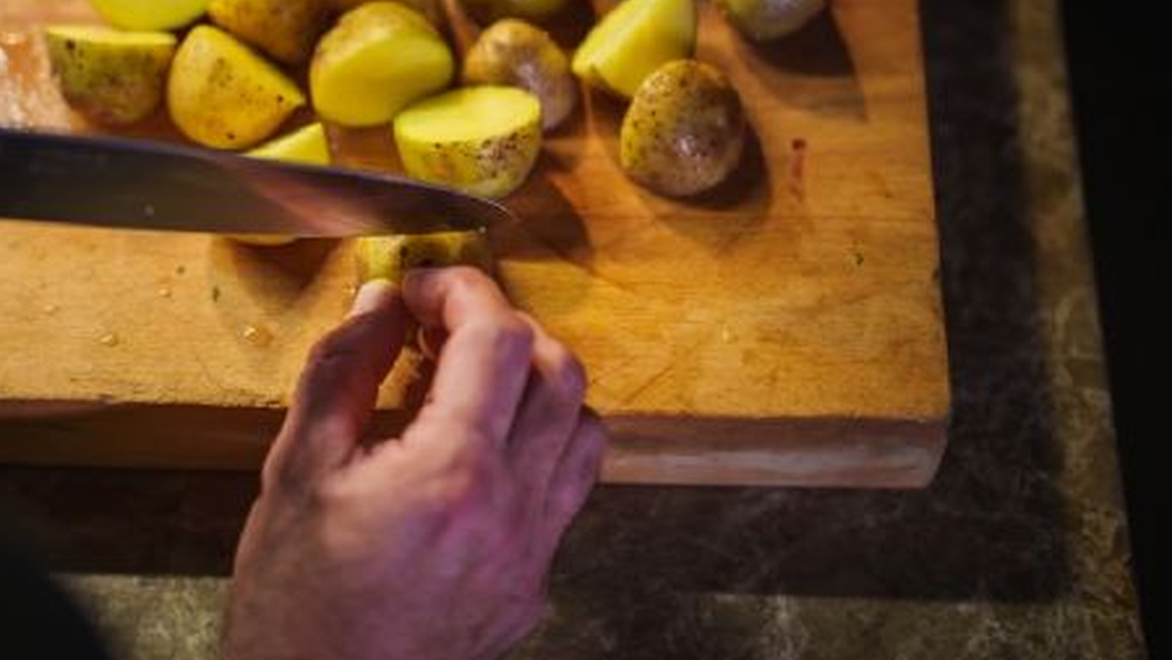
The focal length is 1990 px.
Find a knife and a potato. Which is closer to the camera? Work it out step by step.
Knife: pixel (160, 186), depth ≈ 58.8 cm
Potato: pixel (471, 139), depth ≈ 65.0 cm
Compare the depths: 58.8 < 65.0
Closer: knife
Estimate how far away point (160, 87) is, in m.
0.685
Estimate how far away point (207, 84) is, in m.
0.669
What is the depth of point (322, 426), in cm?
57.1
